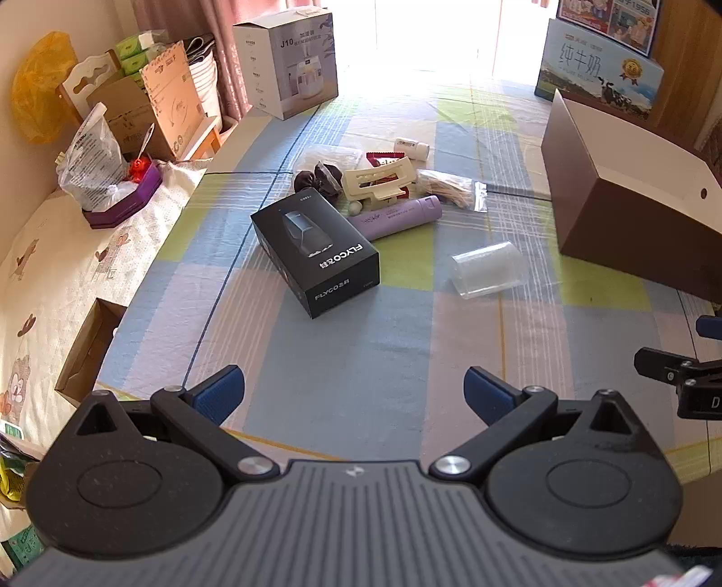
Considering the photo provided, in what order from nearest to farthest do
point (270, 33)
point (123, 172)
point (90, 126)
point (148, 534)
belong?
point (148, 534) < point (270, 33) < point (90, 126) < point (123, 172)

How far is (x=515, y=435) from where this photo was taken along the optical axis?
6.9 centimetres

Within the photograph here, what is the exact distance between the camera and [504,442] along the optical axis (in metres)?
0.07

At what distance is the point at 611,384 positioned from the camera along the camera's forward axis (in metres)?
0.25

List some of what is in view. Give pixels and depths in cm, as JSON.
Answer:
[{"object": "open brown box", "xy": [632, 216], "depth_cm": 25.9}, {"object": "cream clip", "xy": [377, 179], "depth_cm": 37.8}, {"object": "purple tube", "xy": [397, 216], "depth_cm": 36.0}, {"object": "purple tray", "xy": [121, 203], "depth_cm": 80.8}, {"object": "milk carton box", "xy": [600, 67], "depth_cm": 43.6}, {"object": "white humidifier carton", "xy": [289, 62], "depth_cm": 45.2}]

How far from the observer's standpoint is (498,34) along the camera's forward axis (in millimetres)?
1218

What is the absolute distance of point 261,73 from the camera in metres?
0.48

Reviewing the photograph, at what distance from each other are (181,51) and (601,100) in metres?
1.42

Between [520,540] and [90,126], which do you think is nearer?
[520,540]

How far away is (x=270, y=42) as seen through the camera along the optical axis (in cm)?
40.4

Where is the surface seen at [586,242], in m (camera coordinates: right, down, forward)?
(0.264, -0.051, 0.315)

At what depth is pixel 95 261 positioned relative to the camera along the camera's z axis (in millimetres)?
755

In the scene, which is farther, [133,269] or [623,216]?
[133,269]

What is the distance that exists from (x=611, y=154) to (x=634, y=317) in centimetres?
30.4

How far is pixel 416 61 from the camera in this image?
1.47 meters

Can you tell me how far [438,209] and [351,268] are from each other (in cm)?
13.6

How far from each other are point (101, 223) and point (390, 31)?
156.2 cm

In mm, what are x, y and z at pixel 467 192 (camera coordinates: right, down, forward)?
(136, -115, 380)
